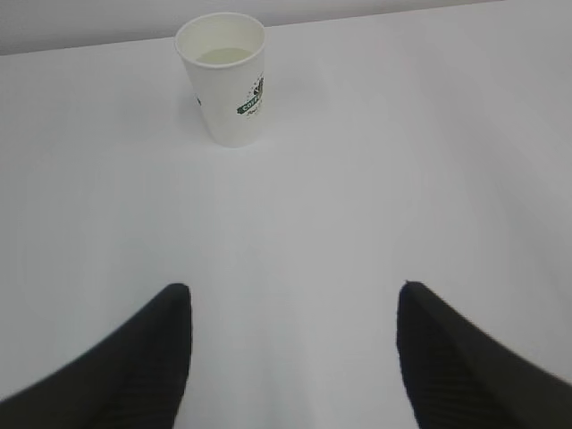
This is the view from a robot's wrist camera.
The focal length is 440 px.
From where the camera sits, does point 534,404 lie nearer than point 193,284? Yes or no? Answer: yes
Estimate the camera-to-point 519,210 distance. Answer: ~41.3 cm
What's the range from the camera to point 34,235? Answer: ~41.1 cm
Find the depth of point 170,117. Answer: ~50.9 cm
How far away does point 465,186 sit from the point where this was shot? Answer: ~43.3 cm
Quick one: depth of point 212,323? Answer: ~35.3 cm
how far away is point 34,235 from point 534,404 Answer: ~43.9 cm
